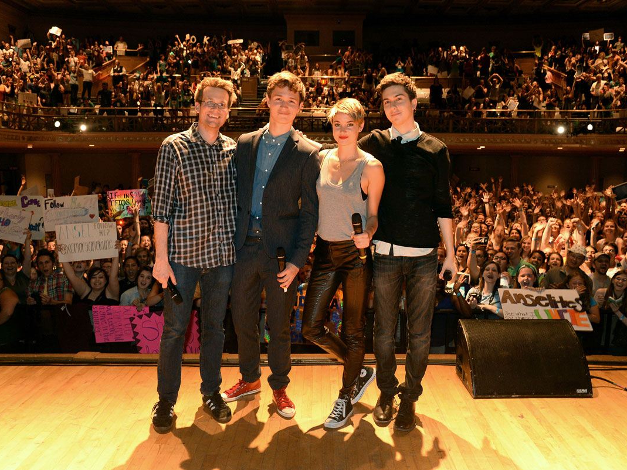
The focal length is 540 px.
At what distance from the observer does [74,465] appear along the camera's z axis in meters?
2.55

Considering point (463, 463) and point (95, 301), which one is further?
point (95, 301)

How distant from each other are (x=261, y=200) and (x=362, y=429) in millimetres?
1367

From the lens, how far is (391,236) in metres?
2.88

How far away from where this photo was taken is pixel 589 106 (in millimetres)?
15758

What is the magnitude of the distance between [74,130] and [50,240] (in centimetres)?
1062

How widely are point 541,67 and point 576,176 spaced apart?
13.5 feet

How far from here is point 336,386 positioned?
11.5 ft

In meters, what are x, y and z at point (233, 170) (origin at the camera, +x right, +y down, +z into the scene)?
(-0.44, -0.36, 3.01)

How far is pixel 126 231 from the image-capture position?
23.0 ft

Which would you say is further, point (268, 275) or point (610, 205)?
point (610, 205)

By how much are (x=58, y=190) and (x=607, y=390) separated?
18.2 m

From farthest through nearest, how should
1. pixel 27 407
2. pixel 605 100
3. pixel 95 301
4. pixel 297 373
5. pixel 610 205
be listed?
pixel 605 100, pixel 610 205, pixel 95 301, pixel 297 373, pixel 27 407

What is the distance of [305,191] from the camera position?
2.91 metres

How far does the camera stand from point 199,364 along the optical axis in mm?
3400

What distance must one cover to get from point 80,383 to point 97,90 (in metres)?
18.4

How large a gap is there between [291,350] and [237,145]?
7.12 feet

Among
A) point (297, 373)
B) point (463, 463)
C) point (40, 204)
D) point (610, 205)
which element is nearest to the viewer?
point (463, 463)

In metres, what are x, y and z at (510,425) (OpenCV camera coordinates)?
(1.08, 1.05, 2.99)

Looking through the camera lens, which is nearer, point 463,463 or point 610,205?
point 463,463

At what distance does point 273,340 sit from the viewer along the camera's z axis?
308cm

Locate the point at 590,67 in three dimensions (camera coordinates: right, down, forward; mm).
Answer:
(9106, -5516, 17848)

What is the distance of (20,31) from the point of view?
22.9 m
